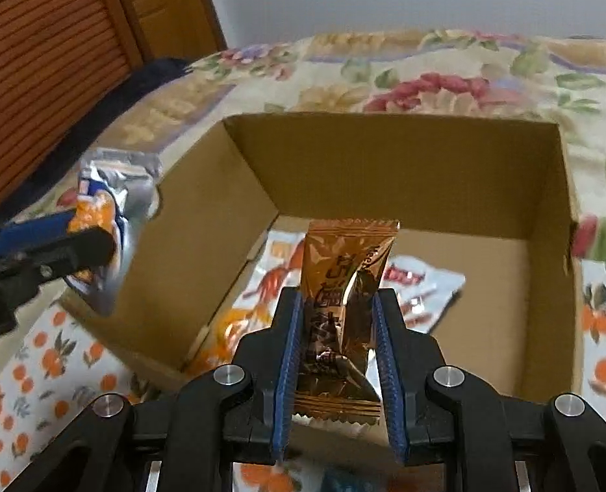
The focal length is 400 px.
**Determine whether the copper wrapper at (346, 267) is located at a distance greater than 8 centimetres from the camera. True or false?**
true

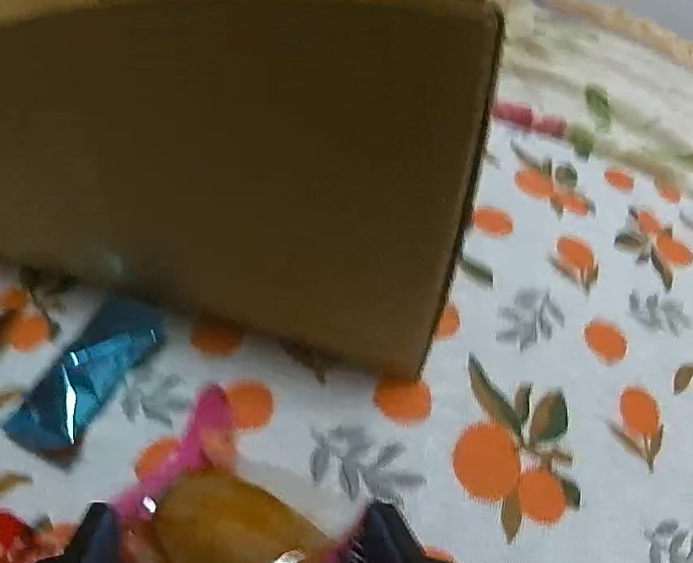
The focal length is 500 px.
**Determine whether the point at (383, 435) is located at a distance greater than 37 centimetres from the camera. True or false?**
false

